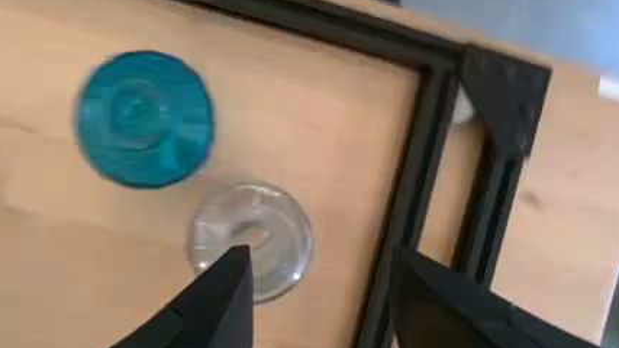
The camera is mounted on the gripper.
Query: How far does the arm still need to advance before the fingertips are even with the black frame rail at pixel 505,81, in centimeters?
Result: About 21.1 centimeters
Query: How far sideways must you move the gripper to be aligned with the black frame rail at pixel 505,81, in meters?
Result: 0.137 meters to the right
